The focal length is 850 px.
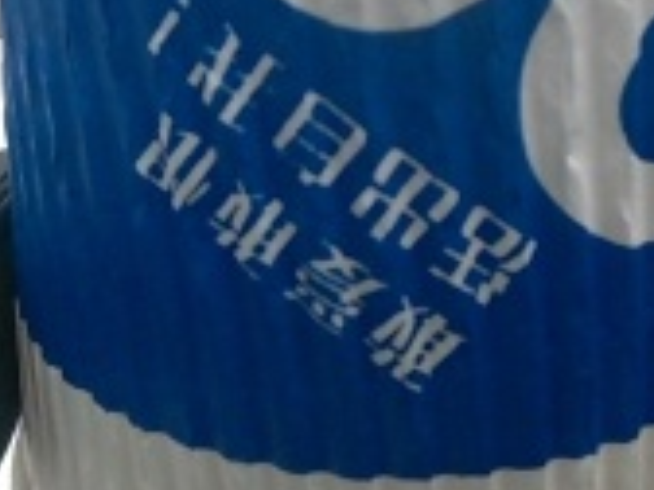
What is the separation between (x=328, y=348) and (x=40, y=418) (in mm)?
30

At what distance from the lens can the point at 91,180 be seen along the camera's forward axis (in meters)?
0.06

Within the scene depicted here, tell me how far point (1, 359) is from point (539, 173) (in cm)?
5.4

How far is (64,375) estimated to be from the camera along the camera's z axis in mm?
70

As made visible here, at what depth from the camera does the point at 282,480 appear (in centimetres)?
6.4

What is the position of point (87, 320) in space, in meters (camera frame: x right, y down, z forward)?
(-0.019, 0.006, 0.066)

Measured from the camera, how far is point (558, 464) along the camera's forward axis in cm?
6.4

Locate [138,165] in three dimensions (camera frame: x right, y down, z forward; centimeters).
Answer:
(-1.3, -0.6, 5.9)

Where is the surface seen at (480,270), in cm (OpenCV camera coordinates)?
(1.1, 0.2, 5.9)

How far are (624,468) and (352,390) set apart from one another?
0.02 m

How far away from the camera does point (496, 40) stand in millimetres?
54

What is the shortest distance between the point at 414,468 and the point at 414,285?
0.01 metres

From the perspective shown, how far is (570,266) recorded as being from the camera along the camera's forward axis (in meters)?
0.06

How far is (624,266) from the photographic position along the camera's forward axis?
0.202 ft

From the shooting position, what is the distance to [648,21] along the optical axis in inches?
2.21

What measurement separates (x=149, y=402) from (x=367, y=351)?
0.02m

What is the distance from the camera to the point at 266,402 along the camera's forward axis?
63 millimetres
